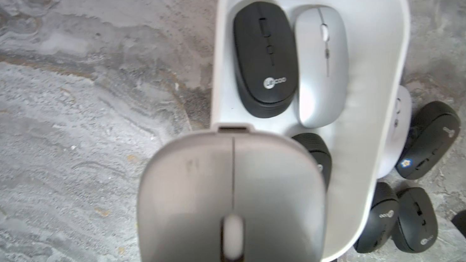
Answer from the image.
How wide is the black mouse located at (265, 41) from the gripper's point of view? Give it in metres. 0.058
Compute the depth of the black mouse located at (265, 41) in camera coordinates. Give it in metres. 0.189
